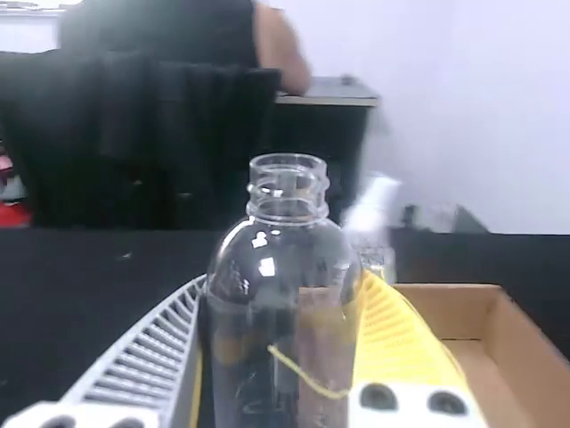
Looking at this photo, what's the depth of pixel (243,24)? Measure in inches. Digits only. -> 27.6
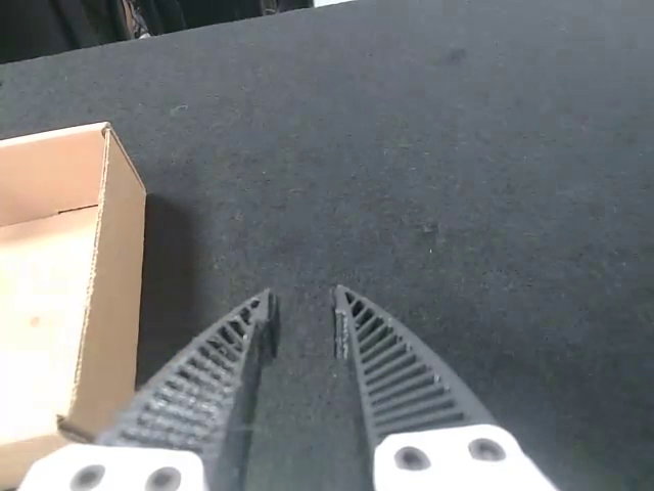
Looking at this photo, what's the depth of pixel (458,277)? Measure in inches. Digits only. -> 8.9
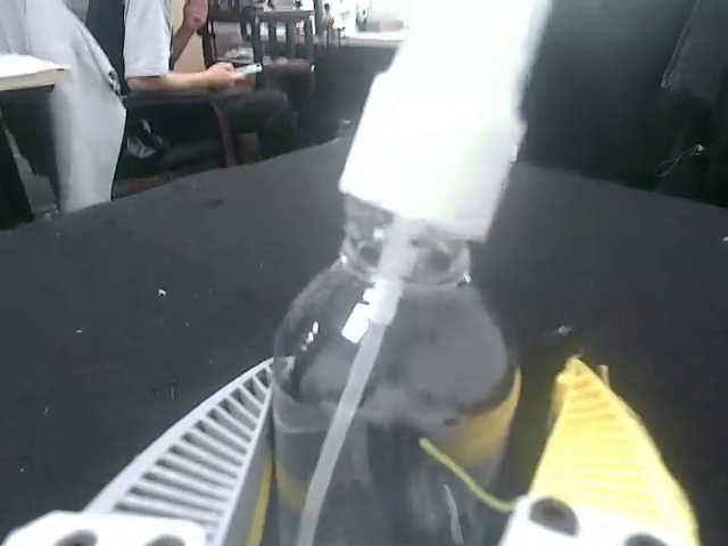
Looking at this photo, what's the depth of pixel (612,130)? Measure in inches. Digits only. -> 20.7
